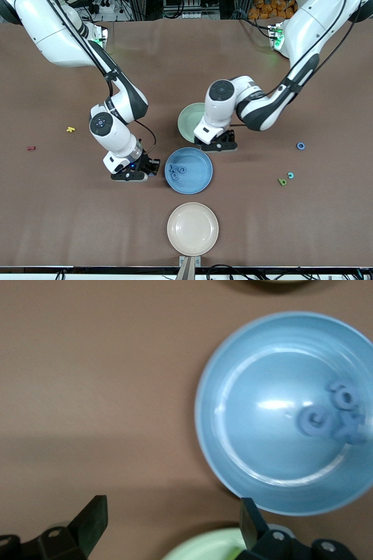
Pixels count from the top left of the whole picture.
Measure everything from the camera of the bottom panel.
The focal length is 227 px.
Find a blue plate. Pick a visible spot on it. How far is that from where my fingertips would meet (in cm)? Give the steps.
Where the fingertips would meet: at (174, 507), depth ≈ 16.4 cm
Blue plate: at (262, 372), depth ≈ 23.5 cm
Forward = object depth - fingertip depth = 23.5 - 16.4 = 7.1 cm
Right of the fingertips ≈ 8.8 cm
Down from the fingertips ≈ -11.4 cm
Distance = sqrt(forward^2 + right^2 + down^2) = sqrt(7.1^2 + 8.8^2 + (-11.4)^2) = 16.1 cm
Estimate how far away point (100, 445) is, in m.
0.240
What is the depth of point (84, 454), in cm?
24.0
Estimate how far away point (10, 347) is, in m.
0.240
